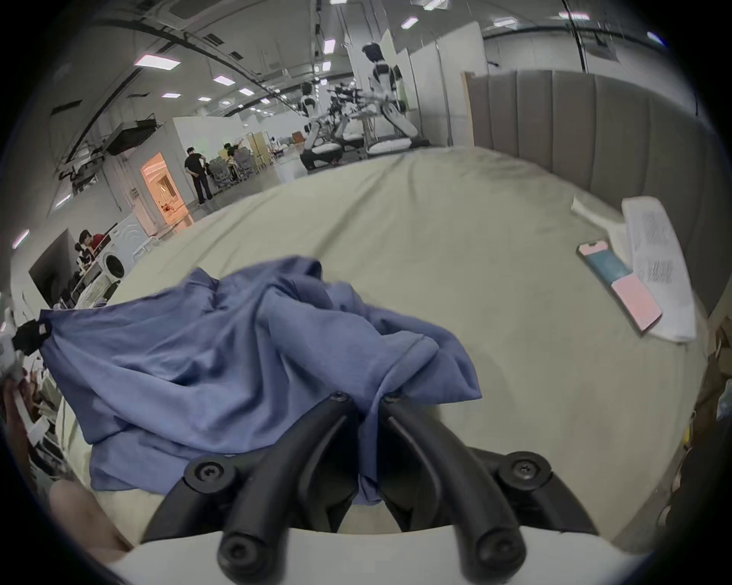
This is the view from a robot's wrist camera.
Input: closest to cam between the spot at <383, 170> and the spot at <472, 210>?
A. the spot at <472, 210>
B. the spot at <383, 170>
Output: A. the spot at <472, 210>
Input: quick q: the spot at <483, 444> farther from cam than the spot at <257, 184>?
A. Yes
B. No
Output: B. No
Input: How far from the spot at <407, 139> is the spot at <257, 184>?
A. 1.75 m
B. 3.66 m
Output: B. 3.66 m
Input: Guess how far the spot at <407, 139> is from the lens.
A. 5.14 m
B. 3.21 m
C. 1.25 m
D. 2.00 m
Output: D. 2.00 m
Input: Work out how far the spot at <325, 106> is from the camera's viewpoint.
A. 2.78 m
B. 1.20 m
C. 1.83 m
Output: A. 2.78 m
Input: How far apart are the spot at <483, 444> and the spot at <325, 106> in real space, point to point?
A. 1.01 m
B. 8.97 m
C. 2.09 m
D. 4.33 m
Output: D. 4.33 m
Input: Please give distance of the spot at <383, 170> from the spot at <472, 210>.
A. 0.70 m
B. 0.39 m
C. 1.27 m
Output: B. 0.39 m
